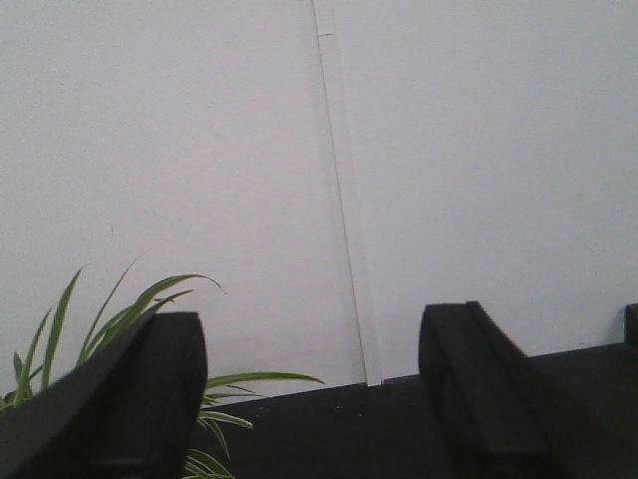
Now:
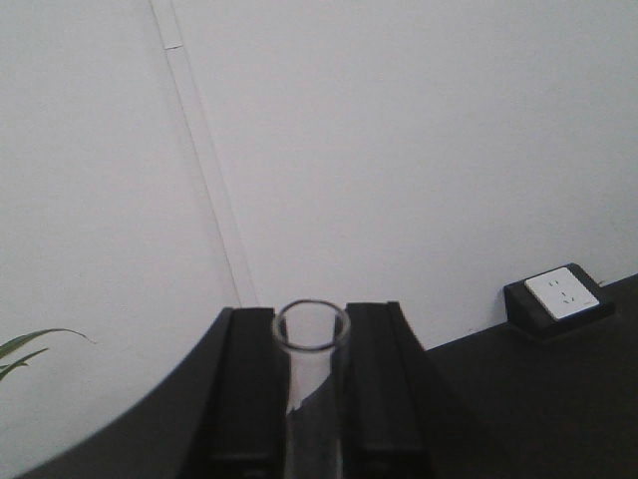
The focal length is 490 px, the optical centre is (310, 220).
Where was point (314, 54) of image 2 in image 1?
[461, 49]
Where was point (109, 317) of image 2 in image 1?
[240, 273]
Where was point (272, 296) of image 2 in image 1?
[385, 278]
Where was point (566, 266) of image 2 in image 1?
out of view
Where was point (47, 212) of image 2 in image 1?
[202, 173]
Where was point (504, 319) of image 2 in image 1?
[622, 340]
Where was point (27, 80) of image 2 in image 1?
[201, 56]
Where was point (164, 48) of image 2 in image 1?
[318, 34]
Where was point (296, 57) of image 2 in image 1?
[442, 51]
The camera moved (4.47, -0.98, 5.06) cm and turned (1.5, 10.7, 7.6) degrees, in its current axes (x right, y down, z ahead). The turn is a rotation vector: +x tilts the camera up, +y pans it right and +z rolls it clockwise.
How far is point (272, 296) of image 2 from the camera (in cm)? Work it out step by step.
Same point in image 1: (385, 278)
Lens distortion: small
With the camera's turn undone = (385, 278) rotated by (-1.5, -10.7, -7.6) degrees = (301, 286)
Shift in x = 301 - 272 = 29 px
Pixels from centre = 301 - 310 = -9 px
Depth = (focal length * move right - pixels from centre * move ahead) / shift = (490 * 4.47 - (-9) * 5.06) / 29 = (2190.3 - (-45.54)) / 29 = 2235.84 / 29 = 77.1 cm
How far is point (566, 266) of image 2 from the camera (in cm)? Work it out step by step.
Same point in image 1: out of view, so can't triangulate
Estimated depth ~ 90.0 cm
